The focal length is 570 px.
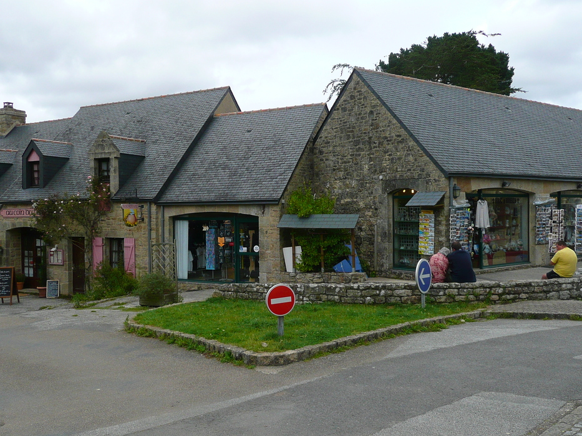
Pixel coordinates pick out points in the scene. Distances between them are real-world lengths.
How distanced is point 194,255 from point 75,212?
4984 mm

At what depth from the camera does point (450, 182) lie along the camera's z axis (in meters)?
15.4

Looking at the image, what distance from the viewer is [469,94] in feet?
70.3

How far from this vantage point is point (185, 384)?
7632mm

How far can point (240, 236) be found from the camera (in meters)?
18.2

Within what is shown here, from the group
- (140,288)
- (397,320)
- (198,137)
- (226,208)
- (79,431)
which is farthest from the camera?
(198,137)

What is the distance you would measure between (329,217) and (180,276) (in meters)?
5.95

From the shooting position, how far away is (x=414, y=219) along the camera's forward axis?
16856 millimetres

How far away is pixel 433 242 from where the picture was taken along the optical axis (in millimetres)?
15823

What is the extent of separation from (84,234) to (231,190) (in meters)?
6.65

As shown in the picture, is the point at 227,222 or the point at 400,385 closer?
the point at 400,385

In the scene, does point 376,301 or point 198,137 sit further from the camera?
point 198,137

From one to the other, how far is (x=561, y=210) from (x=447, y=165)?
17.6 ft

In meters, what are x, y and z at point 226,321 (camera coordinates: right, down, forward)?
(-1.27, 2.02, 11.09)

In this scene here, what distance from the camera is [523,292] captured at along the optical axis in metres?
12.5

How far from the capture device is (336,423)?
579 cm

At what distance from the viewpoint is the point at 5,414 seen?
22.3 feet

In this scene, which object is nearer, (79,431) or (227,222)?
(79,431)

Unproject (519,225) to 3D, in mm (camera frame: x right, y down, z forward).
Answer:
(7241, 245, 18007)

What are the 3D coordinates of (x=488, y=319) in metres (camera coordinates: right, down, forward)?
(3.88, 2.01, 11.24)

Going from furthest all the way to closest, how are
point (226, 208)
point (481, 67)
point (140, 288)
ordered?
point (481, 67) > point (226, 208) > point (140, 288)

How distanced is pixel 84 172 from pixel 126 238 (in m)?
4.52

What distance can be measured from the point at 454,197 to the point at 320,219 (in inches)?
148
